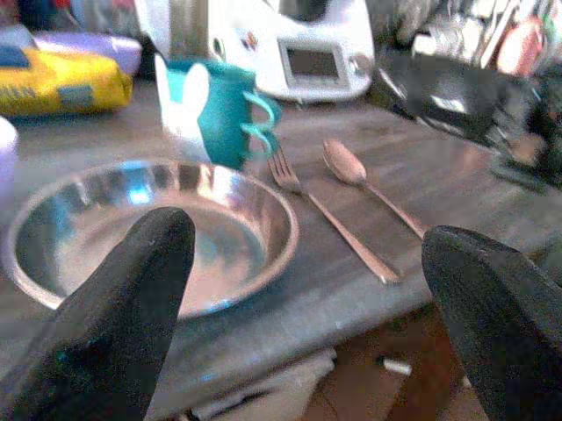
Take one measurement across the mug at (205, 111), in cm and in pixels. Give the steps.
Actual size ~ 9.3 cm
Endpoints: (161, 107), (278, 120)
Size in pixels = sqrt((278 - 161)**2 + (120 - 107)**2) = 118 px
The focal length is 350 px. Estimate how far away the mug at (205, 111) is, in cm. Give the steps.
Distance = focal length * actual size / size in pixels = 350 * 9.3 / 118 = 27.6 cm
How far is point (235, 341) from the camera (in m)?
0.175
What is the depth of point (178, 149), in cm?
28.4
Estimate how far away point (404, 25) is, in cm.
77.4
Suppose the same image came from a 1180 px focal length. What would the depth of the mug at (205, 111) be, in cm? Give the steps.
Distance = focal length * actual size / size in pixels = 1180 * 9.3 / 118 = 93.0 cm
